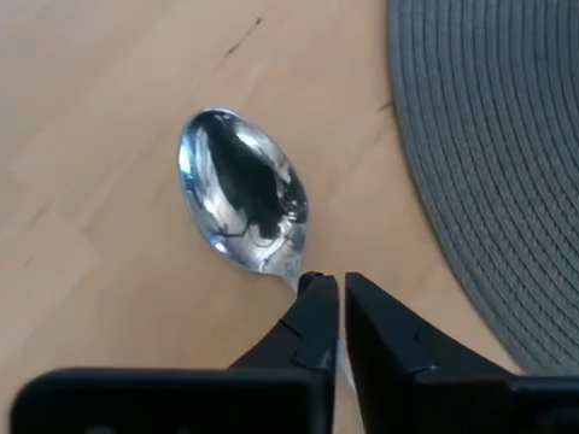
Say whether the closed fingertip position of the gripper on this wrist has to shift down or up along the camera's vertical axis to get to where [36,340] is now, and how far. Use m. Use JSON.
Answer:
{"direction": "down", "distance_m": 0.021}

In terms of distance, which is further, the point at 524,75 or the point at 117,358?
the point at 524,75

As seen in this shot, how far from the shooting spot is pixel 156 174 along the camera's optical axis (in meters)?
0.139

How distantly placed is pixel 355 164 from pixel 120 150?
8.6 centimetres

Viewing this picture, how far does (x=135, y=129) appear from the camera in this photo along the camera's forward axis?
140 millimetres

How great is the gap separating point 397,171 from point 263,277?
0.215 ft

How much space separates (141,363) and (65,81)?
103 mm

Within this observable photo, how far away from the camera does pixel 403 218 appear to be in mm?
150

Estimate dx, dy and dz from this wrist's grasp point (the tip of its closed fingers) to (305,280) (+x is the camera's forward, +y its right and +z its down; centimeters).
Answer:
(2.7, -0.5, 0.2)

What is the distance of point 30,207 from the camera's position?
0.433ft

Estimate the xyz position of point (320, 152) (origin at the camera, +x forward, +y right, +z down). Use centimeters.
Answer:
(14.8, 1.2, -2.4)

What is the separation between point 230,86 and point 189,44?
2.2cm

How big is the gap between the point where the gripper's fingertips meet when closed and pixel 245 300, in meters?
0.040

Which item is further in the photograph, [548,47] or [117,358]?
[548,47]

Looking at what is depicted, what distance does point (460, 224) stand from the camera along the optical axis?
0.496ft

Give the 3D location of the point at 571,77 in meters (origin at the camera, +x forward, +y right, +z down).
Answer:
(0.165, 0.120, -0.059)

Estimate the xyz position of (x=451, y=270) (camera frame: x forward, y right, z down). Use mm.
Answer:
(151, 63, 21)

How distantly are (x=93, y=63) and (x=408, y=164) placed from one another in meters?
0.123

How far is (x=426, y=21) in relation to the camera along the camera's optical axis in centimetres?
15.9

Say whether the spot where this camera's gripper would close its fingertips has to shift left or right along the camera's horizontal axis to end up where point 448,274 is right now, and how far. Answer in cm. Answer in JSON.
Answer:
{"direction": "right", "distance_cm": 5.1}

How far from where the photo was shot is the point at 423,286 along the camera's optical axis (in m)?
0.148

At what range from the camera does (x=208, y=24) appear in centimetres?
14.7

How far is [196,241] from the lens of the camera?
0.138 m

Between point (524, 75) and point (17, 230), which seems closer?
point (17, 230)
